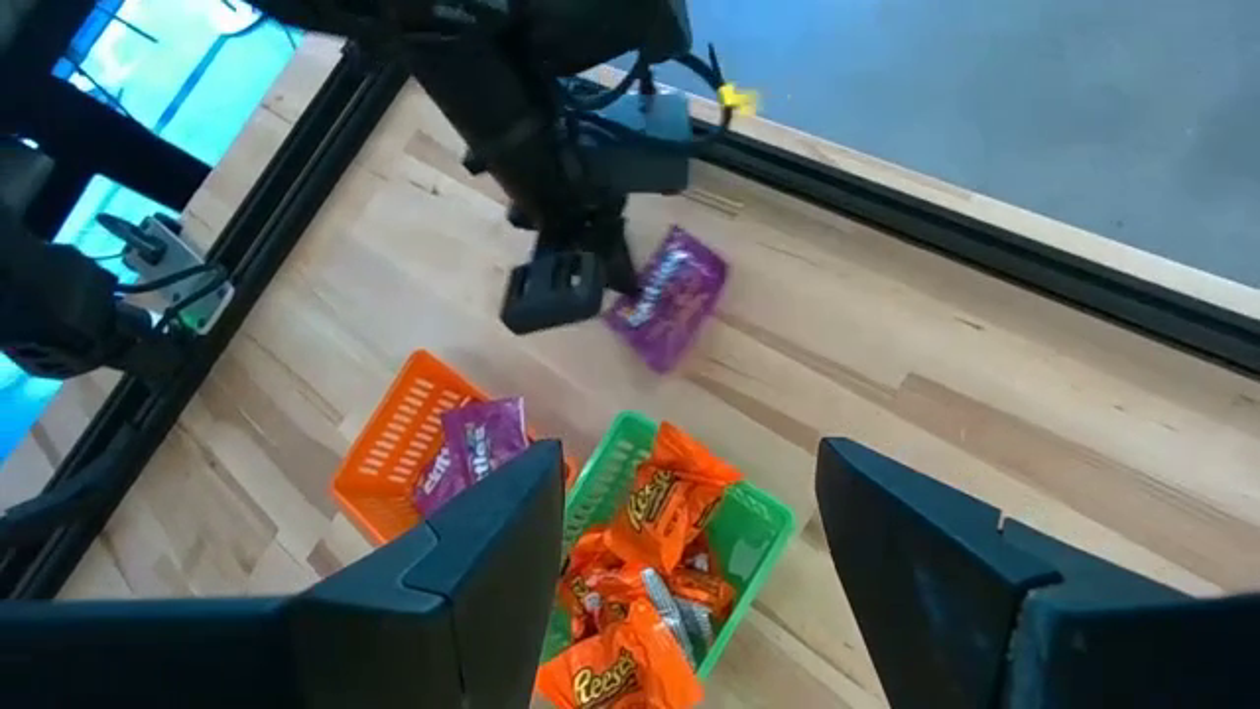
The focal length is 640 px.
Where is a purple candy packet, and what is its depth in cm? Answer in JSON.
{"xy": [658, 318], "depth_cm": 41.6}
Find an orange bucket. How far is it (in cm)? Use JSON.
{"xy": [396, 446], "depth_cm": 44.4}
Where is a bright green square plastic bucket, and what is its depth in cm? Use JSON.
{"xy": [751, 532], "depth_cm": 36.6}
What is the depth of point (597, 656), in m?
0.33
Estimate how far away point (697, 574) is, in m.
0.34
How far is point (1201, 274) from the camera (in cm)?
32.2
